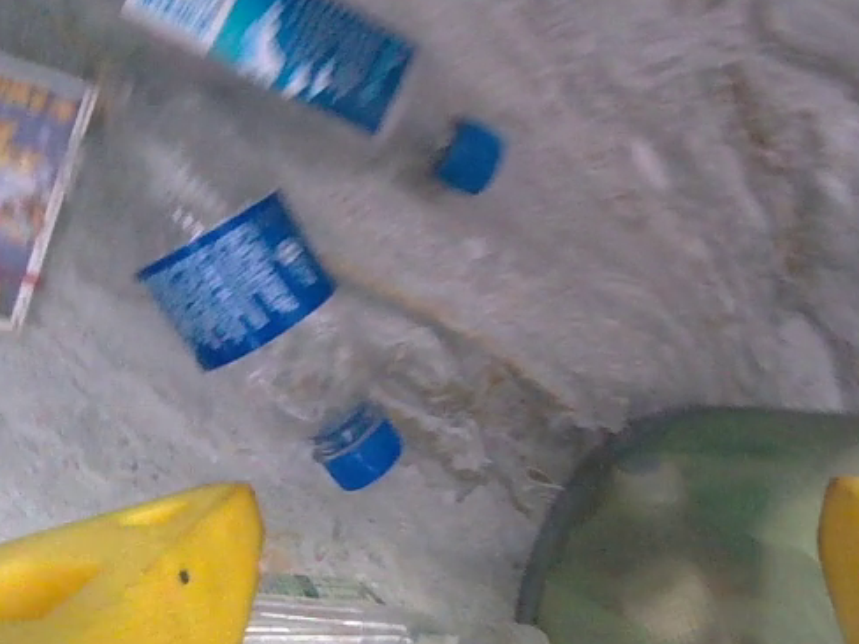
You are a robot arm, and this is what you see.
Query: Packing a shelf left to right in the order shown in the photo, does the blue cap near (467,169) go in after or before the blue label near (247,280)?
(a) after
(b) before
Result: a
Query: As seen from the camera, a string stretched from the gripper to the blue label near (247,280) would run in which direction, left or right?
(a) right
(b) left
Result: b
